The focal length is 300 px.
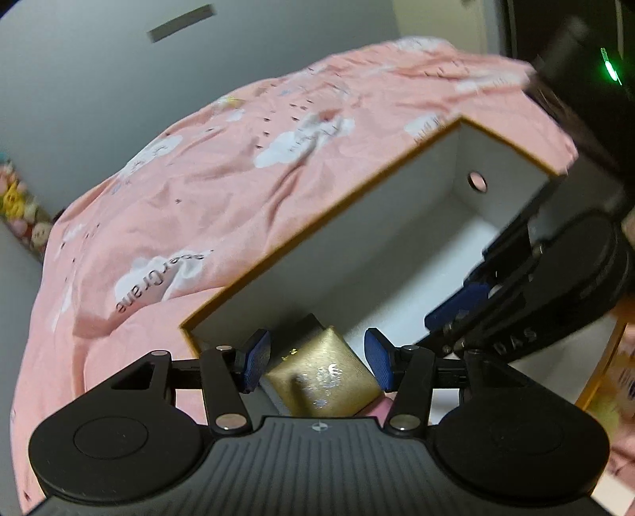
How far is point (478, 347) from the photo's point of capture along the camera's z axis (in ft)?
0.356

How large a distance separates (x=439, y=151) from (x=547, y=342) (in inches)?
8.04

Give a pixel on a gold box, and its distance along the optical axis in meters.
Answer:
(324, 375), 0.181 meters

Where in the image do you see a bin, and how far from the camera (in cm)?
(357, 254), 26.2 cm

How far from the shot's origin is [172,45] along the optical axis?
1.244 metres

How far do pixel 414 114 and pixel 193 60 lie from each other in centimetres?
158.1

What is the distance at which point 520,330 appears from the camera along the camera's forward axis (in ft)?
0.293

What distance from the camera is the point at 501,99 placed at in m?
0.463

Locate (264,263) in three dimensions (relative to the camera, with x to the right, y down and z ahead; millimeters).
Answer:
(-37, 0, 196)

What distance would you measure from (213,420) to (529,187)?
0.931 ft

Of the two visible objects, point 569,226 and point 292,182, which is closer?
point 569,226

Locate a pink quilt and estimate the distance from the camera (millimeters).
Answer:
[198, 198], 428 millimeters

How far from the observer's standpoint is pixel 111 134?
1344mm

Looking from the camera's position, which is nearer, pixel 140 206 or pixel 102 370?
pixel 102 370

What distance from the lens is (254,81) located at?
1.654 m

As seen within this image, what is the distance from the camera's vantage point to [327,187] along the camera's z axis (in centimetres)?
41.2

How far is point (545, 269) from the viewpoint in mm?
90

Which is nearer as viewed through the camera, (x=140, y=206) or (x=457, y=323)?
(x=457, y=323)

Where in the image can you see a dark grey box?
[307,324]

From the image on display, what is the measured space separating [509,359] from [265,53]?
209.3cm

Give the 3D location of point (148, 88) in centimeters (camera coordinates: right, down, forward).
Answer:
(-103.2, -105.2, 132.3)
